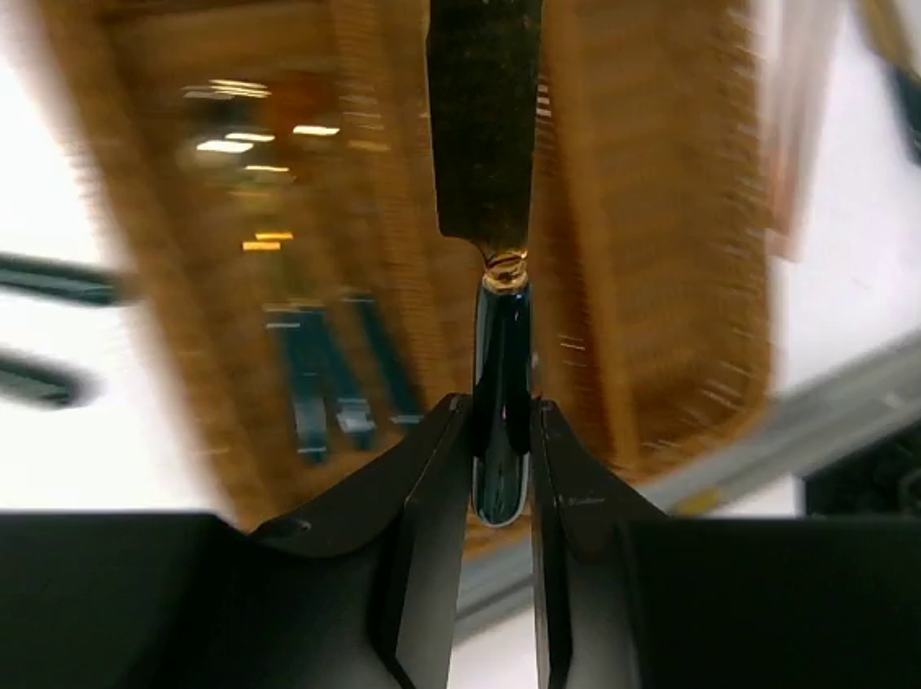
[request] Tell me how wide the teal handle at (497, 409) is. Use inches. Just the number.
[reply] 0.5
[request] What depth would a depth sensor at the camera report for the woven tray at (649, 214)? Use inches. Just the number.
[reply] 14.3
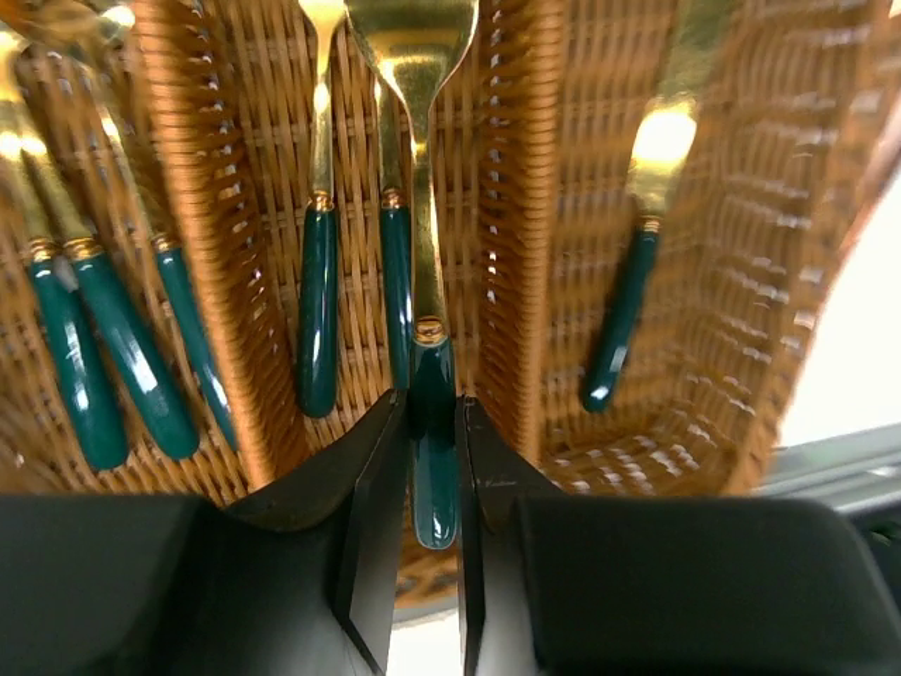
[request] What depth would a depth sensor at the camera report for the teal handle at (145, 373)? Use inches. Just the number.
[reply] 7.4
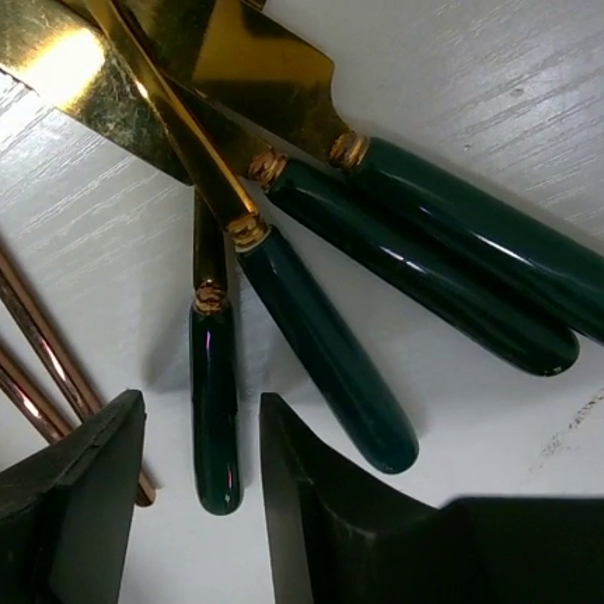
[request] What depth would a depth sensor at the camera report for the teal handle at (353, 388)? Use inches. Just the number.
[reply] 5.3
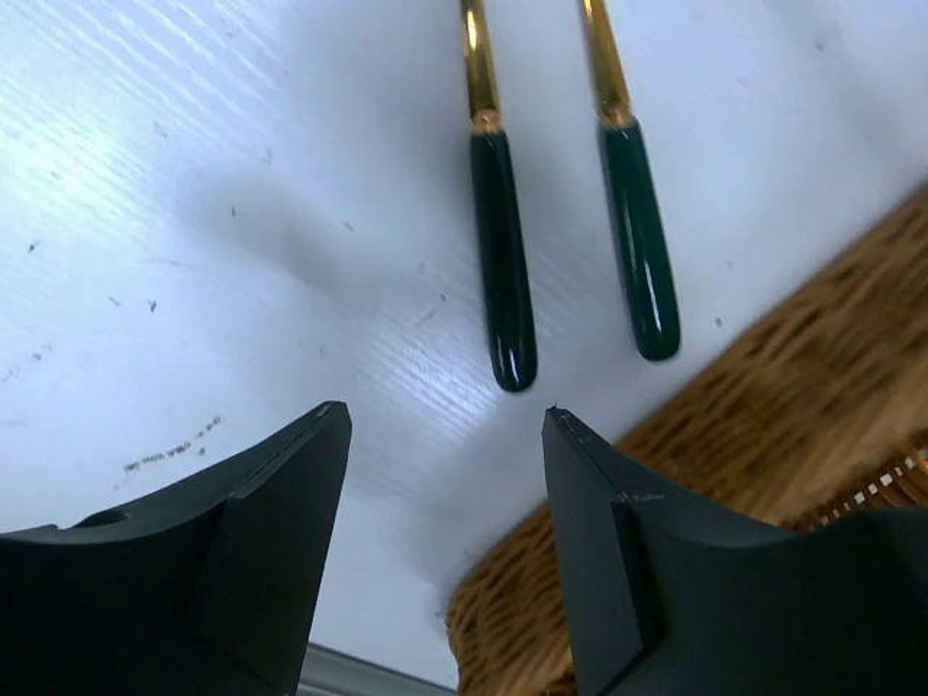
[request] What depth would a depth sensor at the camera report for the woven tray? Use inches. Just the number.
[reply] 6.3
